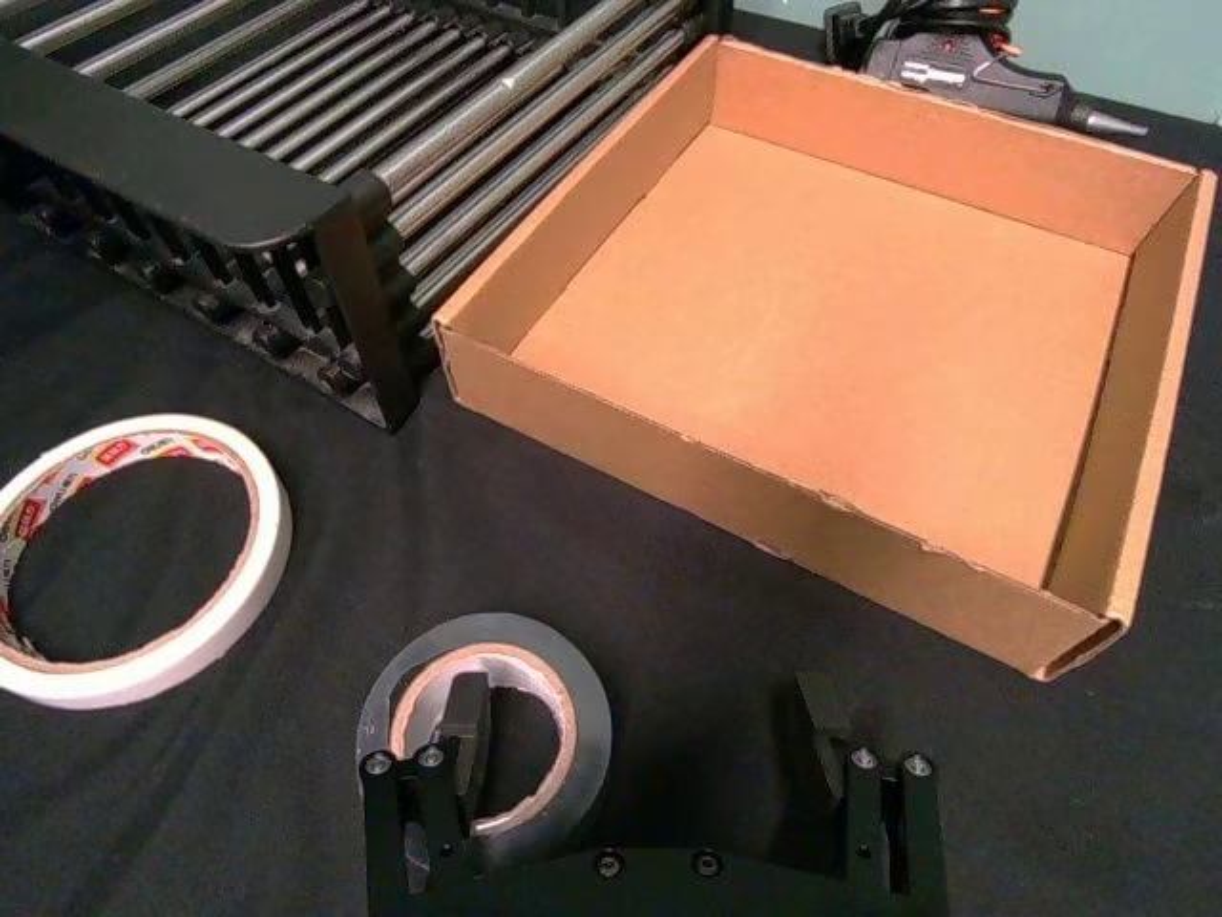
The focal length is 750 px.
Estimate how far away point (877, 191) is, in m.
0.325
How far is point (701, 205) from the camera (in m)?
0.320
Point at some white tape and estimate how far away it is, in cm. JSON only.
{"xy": [134, 554], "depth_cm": 22.9}
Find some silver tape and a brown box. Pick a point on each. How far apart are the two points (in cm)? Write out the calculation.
Silver tape: pixel (487, 660), depth: about 19.3 cm
Brown box: pixel (764, 505), depth: about 20.8 cm
Offset in the image plane: about 8.4 cm
Depth offset = 20.8 - 19.3 = 1.5 cm
Total distance = sqrt(offset in the image plane^2 + depth offset^2) = sqrt(8.4^2 + 1.5^2) = 8.5 cm
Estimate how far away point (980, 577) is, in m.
0.183
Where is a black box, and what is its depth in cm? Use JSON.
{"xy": [212, 182], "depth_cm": 18.9}
